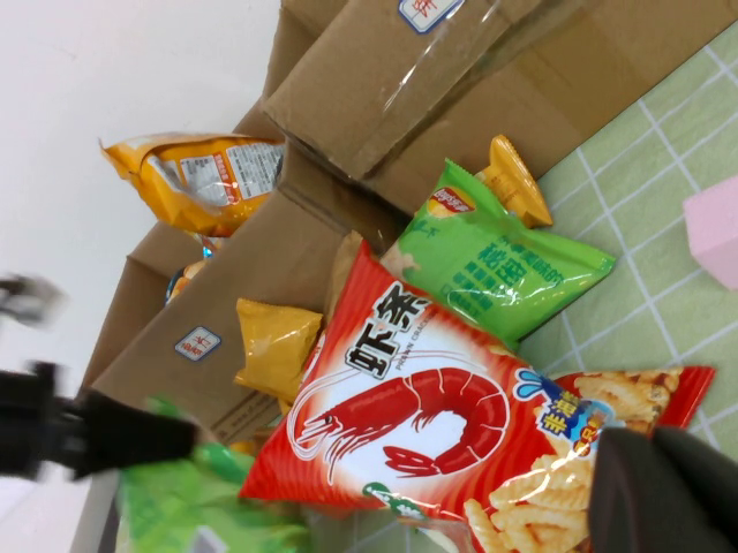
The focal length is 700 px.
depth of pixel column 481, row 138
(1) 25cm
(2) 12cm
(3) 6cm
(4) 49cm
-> (4) 49cm
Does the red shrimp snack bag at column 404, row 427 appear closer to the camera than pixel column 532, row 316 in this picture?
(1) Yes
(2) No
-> (1) Yes
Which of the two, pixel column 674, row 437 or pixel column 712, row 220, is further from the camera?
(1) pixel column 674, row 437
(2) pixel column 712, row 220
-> (2) pixel column 712, row 220
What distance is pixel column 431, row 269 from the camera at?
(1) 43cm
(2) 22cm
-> (1) 43cm
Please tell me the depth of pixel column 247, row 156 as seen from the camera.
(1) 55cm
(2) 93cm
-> (1) 55cm
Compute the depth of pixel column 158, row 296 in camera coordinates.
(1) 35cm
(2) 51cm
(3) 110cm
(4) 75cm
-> (4) 75cm
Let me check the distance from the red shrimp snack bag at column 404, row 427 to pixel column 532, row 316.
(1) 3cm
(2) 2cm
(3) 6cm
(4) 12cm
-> (4) 12cm
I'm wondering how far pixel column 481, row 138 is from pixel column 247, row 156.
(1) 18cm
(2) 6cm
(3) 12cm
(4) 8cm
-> (1) 18cm
